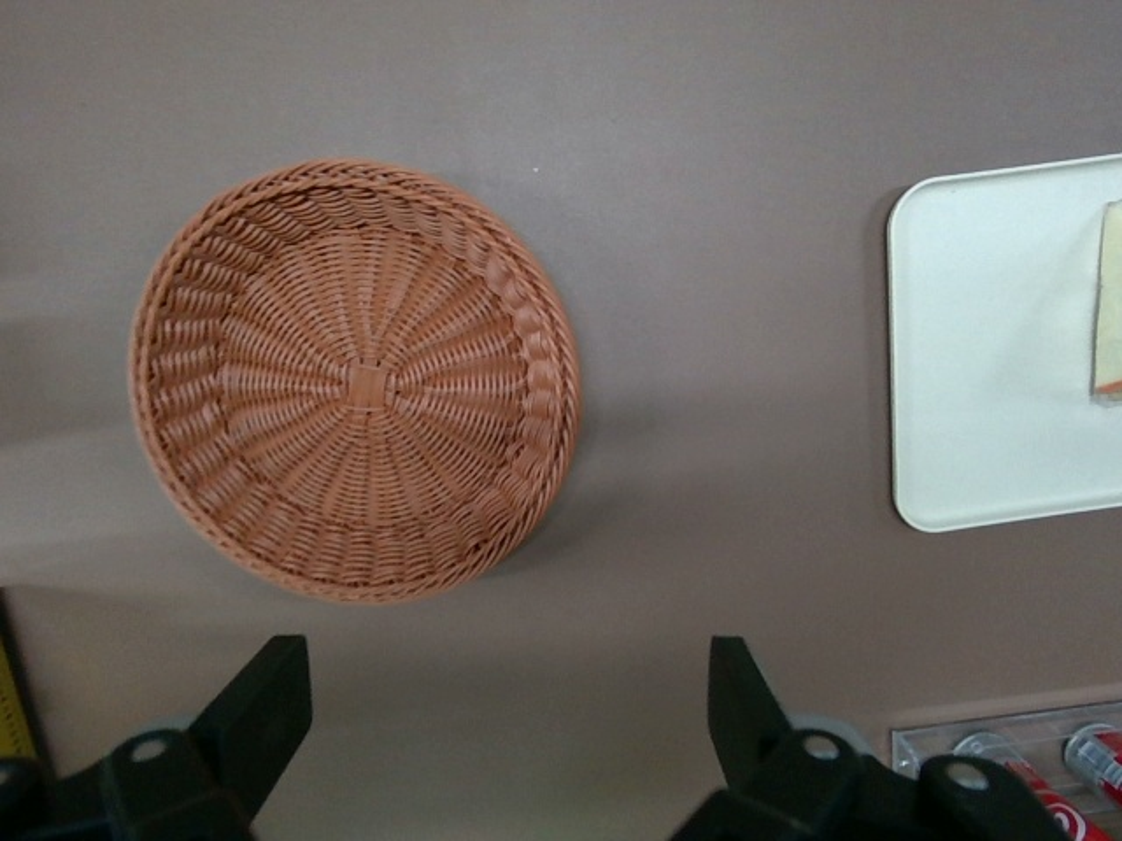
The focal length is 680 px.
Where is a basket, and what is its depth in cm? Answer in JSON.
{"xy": [356, 389], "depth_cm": 48.1}
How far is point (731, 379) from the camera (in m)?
0.51
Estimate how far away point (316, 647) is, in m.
0.54
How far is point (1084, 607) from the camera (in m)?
0.56
